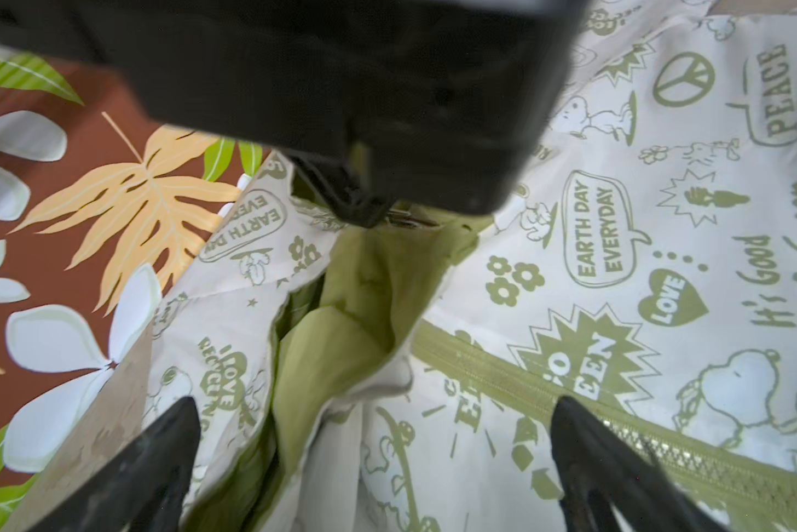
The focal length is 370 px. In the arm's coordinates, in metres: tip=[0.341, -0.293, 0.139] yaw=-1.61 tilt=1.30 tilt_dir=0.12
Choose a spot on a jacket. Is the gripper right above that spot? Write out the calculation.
Jacket: pixel (704, 227)
Where the gripper would land: (509, 501)
Offset right in the picture ≈ 0.129 m
Offset up in the picture ≈ 0.099 m
Picture right, in the arm's axes = (cos(yaw), sin(yaw)) = (cos(-1.61), sin(-1.61)) = (-0.039, -0.999)
Picture up, in the arm's axes = (-sin(yaw), cos(yaw)) = (0.999, -0.039)
Move = offset right × picture right + offset up × picture up = 0.129 × (-0.039, -0.999) + 0.099 × (0.999, -0.039) = (0.094, -0.133) m
Goal = tip + move = (0.341, -0.293) + (0.094, -0.133) = (0.435, -0.426) m
Length of the move = √(0.094² + (-0.133)²) = 0.163 m
Lined up (within 0.02 m)? 0.163 ≥ 0.02, so no
